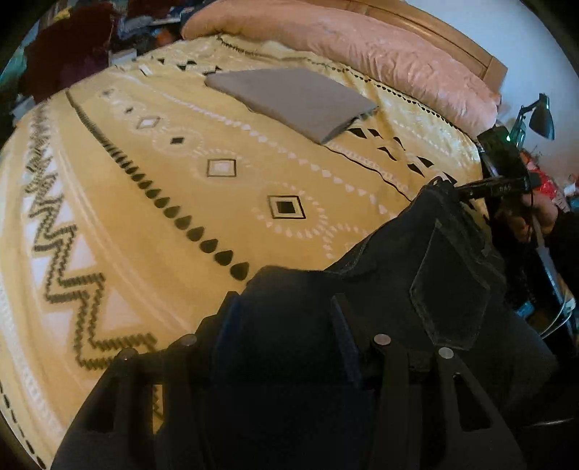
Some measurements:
1. Based on this photo, what's the distance between the spot at (x=164, y=294) and the spot at (x=301, y=66)? Measure in millimeters.
Roughly 779 mm.
2. Can you see the yellow patterned bedspread?
yes
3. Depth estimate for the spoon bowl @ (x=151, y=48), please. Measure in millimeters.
I don't see any spoon bowl in this image.
